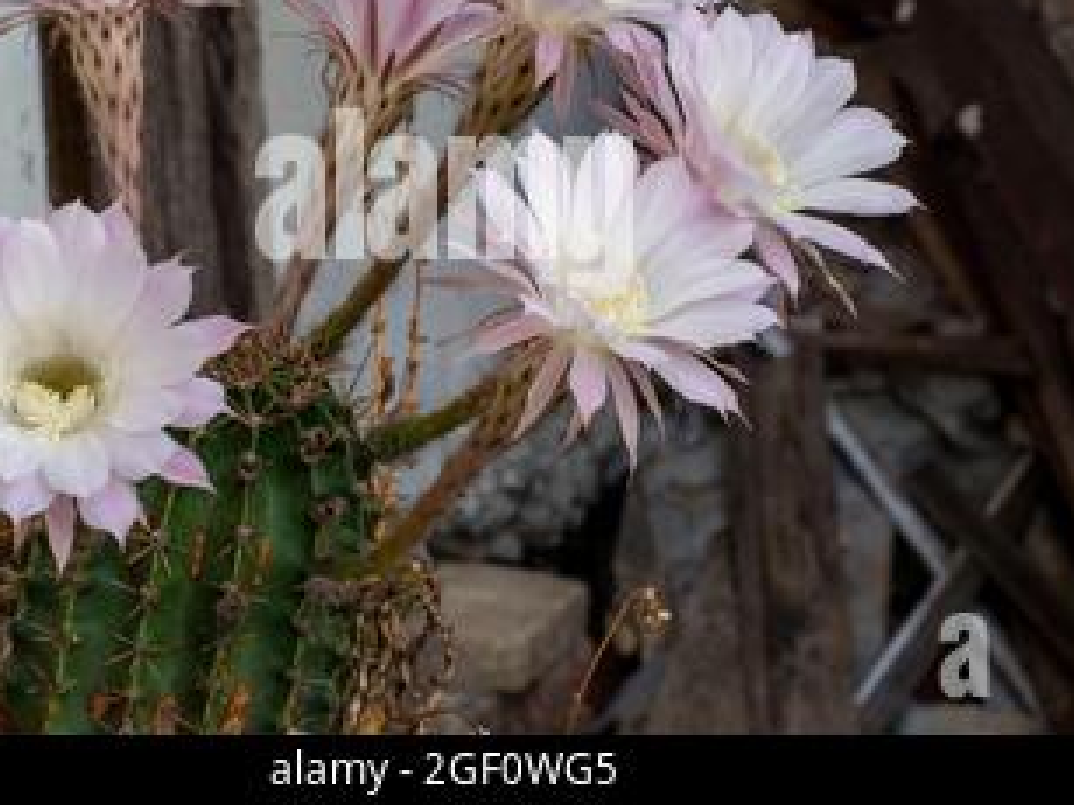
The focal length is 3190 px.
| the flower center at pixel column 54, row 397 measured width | 2.6 centimetres |
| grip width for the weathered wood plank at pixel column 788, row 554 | 7.2 centimetres |
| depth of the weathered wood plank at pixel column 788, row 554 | 226.4 centimetres |
